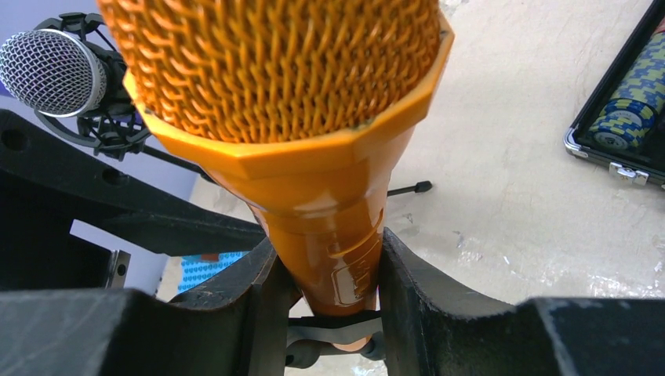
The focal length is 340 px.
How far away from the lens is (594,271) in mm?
316

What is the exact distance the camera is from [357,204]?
0.07 m

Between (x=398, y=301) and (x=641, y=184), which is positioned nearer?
(x=398, y=301)

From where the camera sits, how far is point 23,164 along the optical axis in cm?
11.5

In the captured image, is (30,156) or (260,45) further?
(30,156)

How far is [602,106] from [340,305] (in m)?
0.34

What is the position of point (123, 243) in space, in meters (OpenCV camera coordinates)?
(-0.482, 0.113, 0.756)

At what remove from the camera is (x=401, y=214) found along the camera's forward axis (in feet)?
1.49

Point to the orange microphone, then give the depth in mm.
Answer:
(314, 180), 59 mm

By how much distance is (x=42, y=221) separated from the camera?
132 millimetres

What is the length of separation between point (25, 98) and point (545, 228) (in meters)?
0.44

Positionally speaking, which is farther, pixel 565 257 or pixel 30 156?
pixel 565 257

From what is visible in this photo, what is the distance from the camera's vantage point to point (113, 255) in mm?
177

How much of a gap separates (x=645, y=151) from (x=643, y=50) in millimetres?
97

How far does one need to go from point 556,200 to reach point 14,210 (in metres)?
0.41

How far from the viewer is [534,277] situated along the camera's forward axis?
34.3 centimetres

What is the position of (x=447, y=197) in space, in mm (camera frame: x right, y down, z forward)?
(135, 5, 423)

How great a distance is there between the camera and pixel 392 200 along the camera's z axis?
469 millimetres
